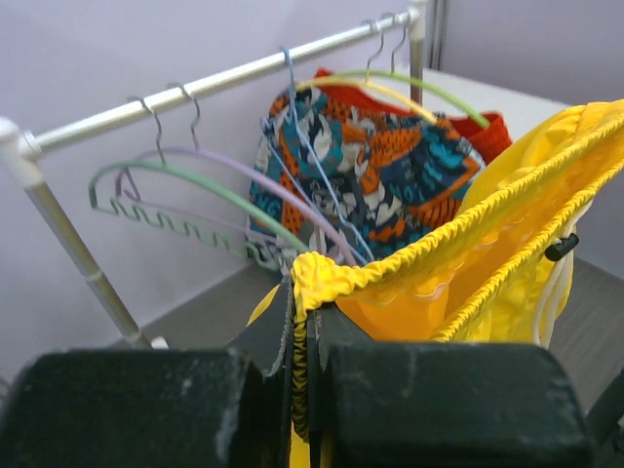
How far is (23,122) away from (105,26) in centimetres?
19.1

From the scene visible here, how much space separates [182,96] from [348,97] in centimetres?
28.6

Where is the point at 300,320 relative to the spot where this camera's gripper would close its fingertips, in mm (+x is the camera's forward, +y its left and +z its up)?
(-50, 0, -4)

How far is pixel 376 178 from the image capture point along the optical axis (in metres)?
0.608

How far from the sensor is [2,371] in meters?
0.745

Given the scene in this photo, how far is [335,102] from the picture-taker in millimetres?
622

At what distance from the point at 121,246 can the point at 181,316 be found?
220 millimetres

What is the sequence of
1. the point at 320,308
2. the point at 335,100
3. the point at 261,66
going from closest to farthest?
the point at 320,308, the point at 261,66, the point at 335,100

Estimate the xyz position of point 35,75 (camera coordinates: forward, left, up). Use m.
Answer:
(0.555, 0.407, 0.236)

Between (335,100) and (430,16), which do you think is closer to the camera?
(335,100)

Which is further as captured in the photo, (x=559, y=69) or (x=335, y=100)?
(x=559, y=69)

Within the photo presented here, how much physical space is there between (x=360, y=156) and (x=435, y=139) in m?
0.134

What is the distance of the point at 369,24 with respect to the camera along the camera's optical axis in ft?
1.666

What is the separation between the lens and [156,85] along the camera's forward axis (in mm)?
658

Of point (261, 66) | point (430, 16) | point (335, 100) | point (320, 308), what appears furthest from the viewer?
point (430, 16)

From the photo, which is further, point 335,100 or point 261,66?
point 335,100

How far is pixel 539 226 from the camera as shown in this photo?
0.187m

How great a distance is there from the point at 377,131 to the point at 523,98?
0.380m

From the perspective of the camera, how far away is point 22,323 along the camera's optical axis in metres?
0.725

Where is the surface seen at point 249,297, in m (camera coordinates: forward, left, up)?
(0.907, 0.151, -0.146)

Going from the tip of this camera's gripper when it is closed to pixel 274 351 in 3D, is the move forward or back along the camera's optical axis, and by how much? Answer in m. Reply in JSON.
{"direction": "back", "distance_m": 0.071}

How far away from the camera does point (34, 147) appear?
1.159 feet

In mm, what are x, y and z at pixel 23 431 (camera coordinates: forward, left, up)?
(29, 22, -15)

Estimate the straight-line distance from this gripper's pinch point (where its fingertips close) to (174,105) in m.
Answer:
0.339

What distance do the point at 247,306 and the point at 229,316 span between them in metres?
0.045

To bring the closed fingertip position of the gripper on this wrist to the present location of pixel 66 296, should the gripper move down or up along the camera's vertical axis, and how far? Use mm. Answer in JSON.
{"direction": "down", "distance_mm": 102}

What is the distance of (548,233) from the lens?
0.575 feet
